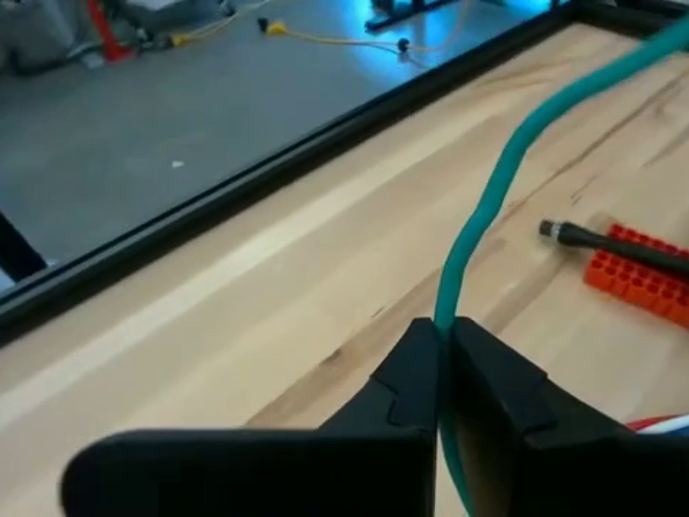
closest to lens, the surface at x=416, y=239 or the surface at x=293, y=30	The surface at x=416, y=239.
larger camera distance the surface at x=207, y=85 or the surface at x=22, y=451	The surface at x=207, y=85.
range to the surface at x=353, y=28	2.650 metres.
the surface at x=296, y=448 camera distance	0.035 metres.
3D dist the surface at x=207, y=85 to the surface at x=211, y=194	2.233 metres.
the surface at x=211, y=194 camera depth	0.338 metres.
